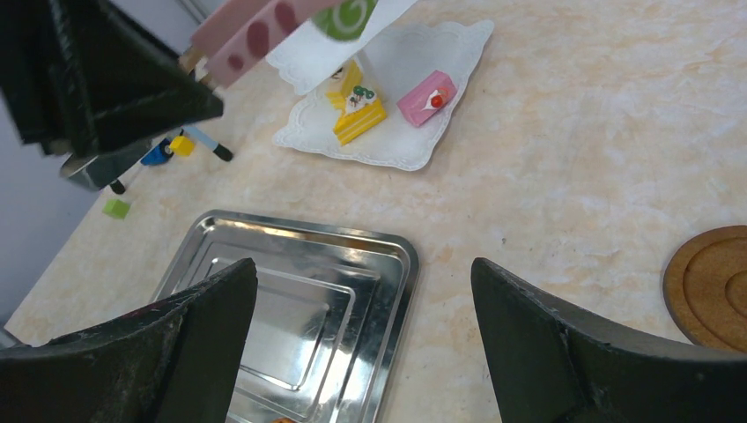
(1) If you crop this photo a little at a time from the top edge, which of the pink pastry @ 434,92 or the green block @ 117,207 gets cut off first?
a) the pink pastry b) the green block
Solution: a) the pink pastry
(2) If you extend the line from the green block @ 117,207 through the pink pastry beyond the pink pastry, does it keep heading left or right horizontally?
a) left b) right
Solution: b) right
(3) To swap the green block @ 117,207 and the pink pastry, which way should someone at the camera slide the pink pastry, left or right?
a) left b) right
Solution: a) left
